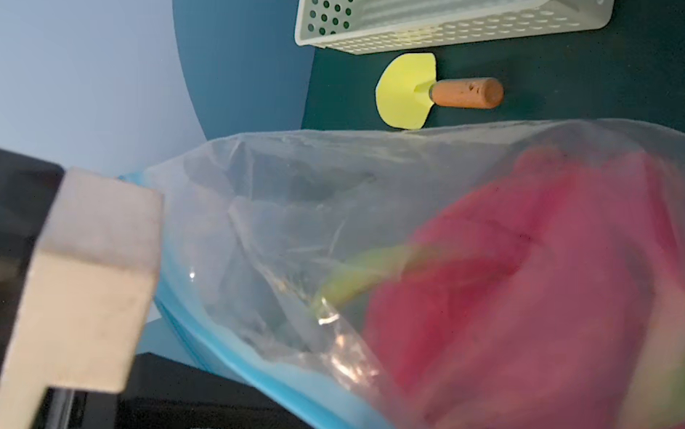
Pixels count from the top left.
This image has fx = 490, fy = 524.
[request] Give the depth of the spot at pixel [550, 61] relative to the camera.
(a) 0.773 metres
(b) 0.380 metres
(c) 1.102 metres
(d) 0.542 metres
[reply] b
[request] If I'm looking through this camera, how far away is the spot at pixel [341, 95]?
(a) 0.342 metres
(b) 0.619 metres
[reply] b
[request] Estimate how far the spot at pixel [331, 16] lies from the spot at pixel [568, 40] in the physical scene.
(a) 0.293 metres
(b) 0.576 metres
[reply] a
